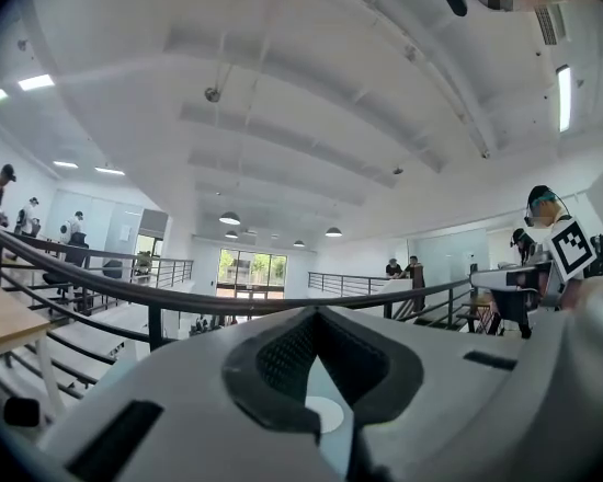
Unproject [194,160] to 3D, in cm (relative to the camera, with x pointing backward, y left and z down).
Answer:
(-382.7, 295.9, -213.7)

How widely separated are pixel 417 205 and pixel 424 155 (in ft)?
4.644

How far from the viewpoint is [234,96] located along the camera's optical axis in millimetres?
2152

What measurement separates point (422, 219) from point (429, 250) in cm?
217.4

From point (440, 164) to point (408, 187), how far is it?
3.675 ft

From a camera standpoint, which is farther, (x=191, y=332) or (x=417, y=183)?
(x=191, y=332)

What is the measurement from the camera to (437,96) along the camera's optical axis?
59.41 inches

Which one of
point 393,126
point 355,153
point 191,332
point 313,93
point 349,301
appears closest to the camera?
point 349,301

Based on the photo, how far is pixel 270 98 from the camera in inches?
86.28

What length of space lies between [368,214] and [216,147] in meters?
5.105

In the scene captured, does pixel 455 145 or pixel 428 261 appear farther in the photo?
pixel 428 261

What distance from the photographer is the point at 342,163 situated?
3.758 metres

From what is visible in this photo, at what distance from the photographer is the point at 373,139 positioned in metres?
2.883

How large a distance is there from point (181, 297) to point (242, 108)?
10.685 ft

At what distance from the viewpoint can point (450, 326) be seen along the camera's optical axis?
1.608 meters

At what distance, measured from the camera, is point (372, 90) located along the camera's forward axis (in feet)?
5.865

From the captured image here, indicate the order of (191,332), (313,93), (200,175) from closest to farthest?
1. (313,93)
2. (200,175)
3. (191,332)

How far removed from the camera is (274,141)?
3.109 meters

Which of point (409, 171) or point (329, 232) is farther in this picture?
point (329, 232)

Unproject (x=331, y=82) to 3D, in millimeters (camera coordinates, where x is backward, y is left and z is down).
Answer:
(-1793, -410, -2320)

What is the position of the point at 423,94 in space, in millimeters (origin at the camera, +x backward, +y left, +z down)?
(-1579, -1846, -2212)

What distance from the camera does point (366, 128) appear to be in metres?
2.629

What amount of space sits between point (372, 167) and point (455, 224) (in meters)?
2.498
